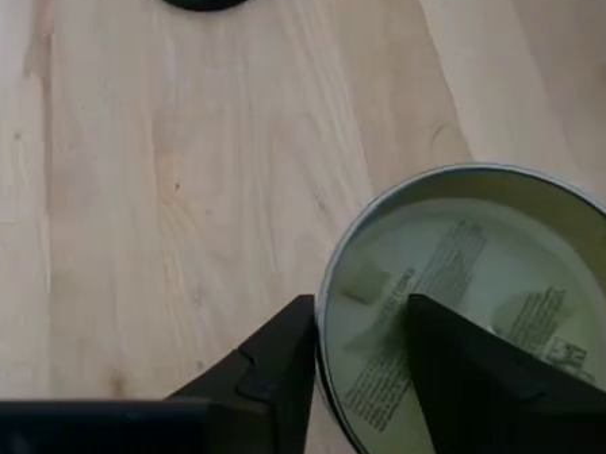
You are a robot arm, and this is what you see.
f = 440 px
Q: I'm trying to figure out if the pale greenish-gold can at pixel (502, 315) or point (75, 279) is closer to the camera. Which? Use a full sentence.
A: Between the pale greenish-gold can at pixel (502, 315) and point (75, 279), the one that comes first in depth is the pale greenish-gold can at pixel (502, 315).
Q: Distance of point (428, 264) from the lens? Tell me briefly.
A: The camera sees point (428, 264) at a depth of 4.2 in.
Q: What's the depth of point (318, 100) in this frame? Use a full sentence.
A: The estimated depth of point (318, 100) from the camera is 8.1 in.
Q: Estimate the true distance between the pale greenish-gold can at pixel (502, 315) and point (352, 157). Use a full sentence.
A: The pale greenish-gold can at pixel (502, 315) and point (352, 157) sit about 4.3 in from each other.
